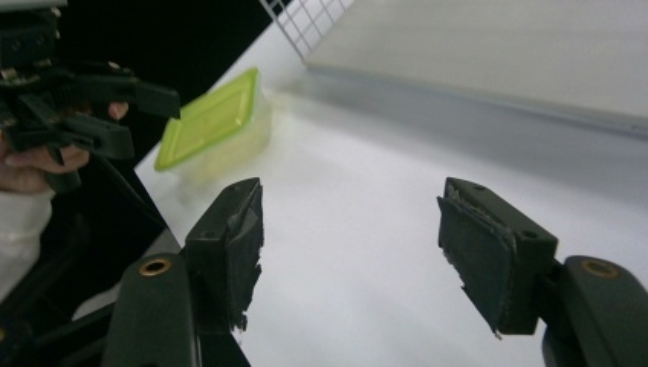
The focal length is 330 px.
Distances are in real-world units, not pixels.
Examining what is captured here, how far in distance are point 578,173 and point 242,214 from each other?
8.47 inches

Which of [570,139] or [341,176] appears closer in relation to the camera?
[570,139]

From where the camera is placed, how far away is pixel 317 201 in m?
0.303

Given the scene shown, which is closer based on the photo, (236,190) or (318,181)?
(236,190)

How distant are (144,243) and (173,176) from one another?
105.2 centimetres

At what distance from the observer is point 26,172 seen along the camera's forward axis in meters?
0.290

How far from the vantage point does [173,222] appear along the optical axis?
0.399 m

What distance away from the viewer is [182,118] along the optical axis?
0.443 m

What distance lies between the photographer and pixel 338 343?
22.2 centimetres

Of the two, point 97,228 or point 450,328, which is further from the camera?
point 97,228

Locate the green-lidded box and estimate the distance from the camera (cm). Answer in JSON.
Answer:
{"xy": [210, 127], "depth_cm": 38.6}

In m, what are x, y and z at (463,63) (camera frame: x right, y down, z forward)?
(0.120, -0.102, 0.282)

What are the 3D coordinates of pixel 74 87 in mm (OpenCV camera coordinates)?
(-195, -74, 257)

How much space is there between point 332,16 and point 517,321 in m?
0.494

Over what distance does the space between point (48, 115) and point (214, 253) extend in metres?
0.221

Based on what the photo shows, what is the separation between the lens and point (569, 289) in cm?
6.1

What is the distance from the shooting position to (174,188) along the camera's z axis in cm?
43.8

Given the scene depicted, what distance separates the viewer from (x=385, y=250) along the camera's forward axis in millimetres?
243
